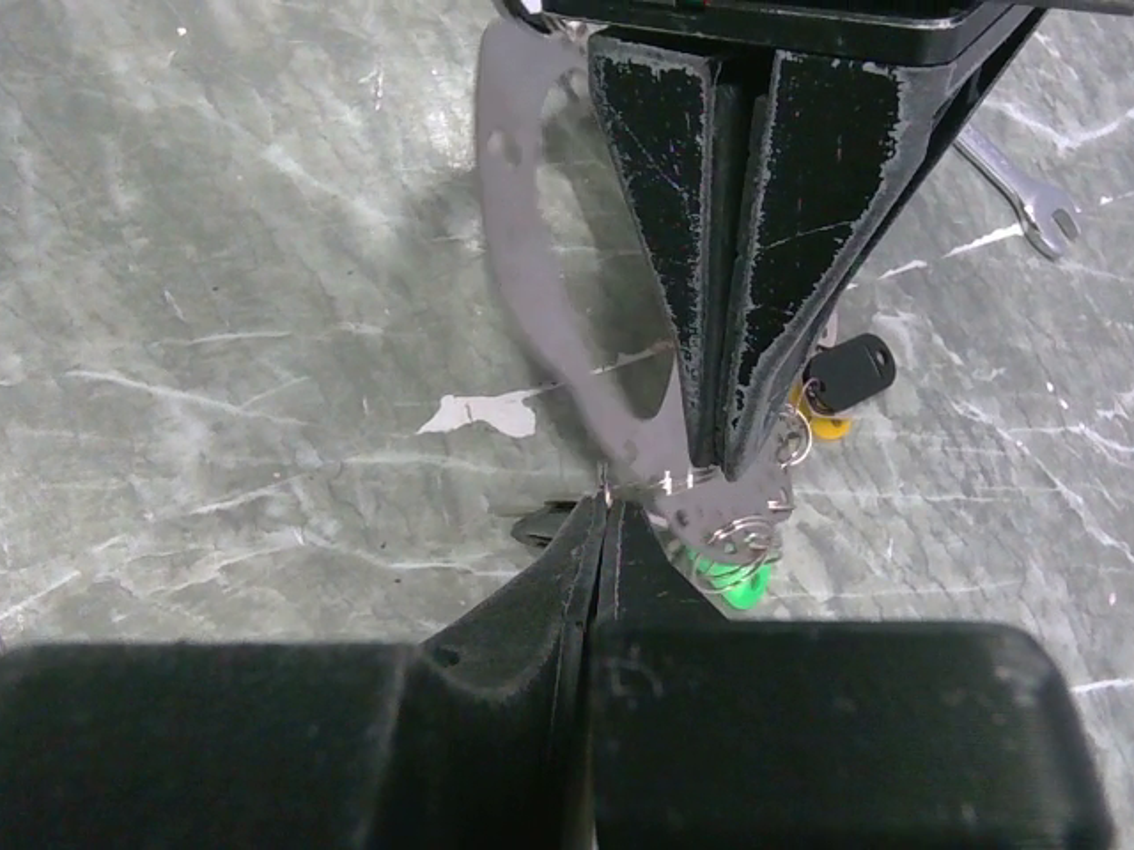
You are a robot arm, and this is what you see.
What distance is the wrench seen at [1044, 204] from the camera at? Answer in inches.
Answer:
13.8 in
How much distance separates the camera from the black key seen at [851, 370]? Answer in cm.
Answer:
27.9 cm
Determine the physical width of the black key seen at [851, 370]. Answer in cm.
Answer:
2.2 cm
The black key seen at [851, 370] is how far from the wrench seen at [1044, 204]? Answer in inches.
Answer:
6.0 in
